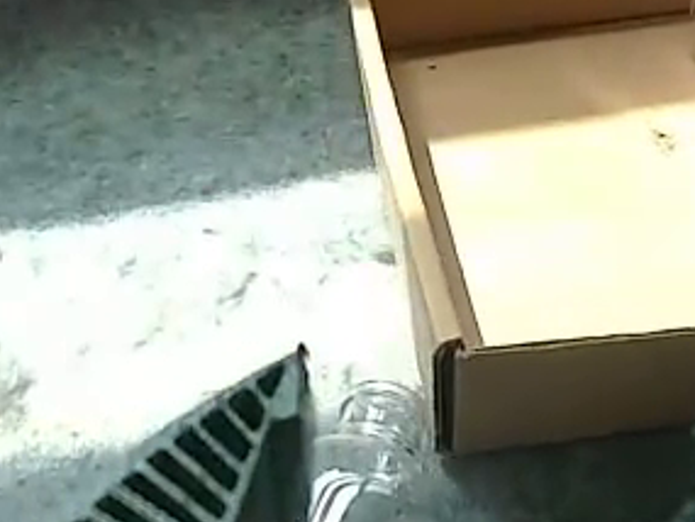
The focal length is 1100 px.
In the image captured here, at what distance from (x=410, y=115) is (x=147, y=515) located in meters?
0.231

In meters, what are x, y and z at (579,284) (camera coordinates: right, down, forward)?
(0.059, 0.006, 0.280)

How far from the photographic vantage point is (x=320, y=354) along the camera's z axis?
0.896 ft

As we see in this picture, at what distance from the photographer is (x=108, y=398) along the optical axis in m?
0.269

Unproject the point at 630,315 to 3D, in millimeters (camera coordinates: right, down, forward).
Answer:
(70, 13, 272)

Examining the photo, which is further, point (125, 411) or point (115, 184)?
point (115, 184)

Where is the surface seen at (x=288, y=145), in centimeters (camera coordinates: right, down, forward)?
(-1.7, -3.4, 32.5)

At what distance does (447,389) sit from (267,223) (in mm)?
91

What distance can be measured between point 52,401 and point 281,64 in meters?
0.137

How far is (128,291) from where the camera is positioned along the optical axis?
29.1cm

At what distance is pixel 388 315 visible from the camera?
280mm

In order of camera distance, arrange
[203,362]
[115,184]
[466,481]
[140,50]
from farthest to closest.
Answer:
[140,50]
[115,184]
[203,362]
[466,481]

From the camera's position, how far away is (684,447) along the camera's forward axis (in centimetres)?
24.9

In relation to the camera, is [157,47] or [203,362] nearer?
[203,362]

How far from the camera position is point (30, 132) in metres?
0.337

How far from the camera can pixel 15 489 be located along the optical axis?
25.4 centimetres

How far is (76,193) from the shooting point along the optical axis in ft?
1.042

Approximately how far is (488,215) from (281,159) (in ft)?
0.213

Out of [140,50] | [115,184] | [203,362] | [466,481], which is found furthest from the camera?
[140,50]

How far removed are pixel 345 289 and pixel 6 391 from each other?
88mm

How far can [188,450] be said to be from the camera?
0.385ft
